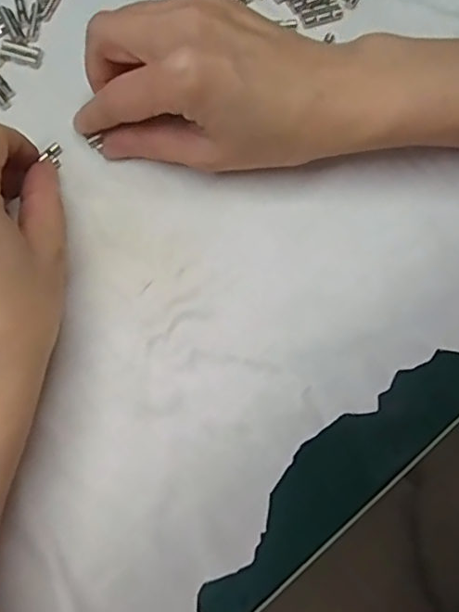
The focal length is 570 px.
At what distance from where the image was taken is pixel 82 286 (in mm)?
251

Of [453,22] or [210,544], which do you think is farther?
[453,22]

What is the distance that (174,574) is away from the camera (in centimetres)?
23.1

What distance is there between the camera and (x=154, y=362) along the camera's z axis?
24.6cm

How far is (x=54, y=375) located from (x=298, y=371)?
0.104 meters

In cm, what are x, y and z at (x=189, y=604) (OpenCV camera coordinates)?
(-1.6, 11.3, 23.0)

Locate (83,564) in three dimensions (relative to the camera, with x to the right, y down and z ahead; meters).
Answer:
(-0.057, 0.099, 0.229)

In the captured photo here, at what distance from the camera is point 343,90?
218 mm

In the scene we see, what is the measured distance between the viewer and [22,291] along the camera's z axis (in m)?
0.204

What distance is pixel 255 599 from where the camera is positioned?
0.768 feet

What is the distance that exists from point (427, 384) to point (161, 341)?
113 millimetres

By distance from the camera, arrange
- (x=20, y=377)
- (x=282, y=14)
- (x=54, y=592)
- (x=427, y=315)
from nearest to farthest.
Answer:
(x=20, y=377) → (x=54, y=592) → (x=427, y=315) → (x=282, y=14)

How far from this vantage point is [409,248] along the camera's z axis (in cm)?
25.9

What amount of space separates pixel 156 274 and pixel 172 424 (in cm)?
6.5

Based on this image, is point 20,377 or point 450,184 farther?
point 450,184

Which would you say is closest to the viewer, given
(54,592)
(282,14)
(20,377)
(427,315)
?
(20,377)

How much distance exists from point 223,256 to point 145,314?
43 mm

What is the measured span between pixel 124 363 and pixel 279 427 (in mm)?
70

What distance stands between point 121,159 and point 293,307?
0.342 ft

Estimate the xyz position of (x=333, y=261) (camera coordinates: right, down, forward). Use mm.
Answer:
(46, -21, 256)

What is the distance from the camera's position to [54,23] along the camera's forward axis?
27.2 cm

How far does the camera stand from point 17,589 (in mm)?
226

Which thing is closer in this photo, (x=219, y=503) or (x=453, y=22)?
(x=219, y=503)
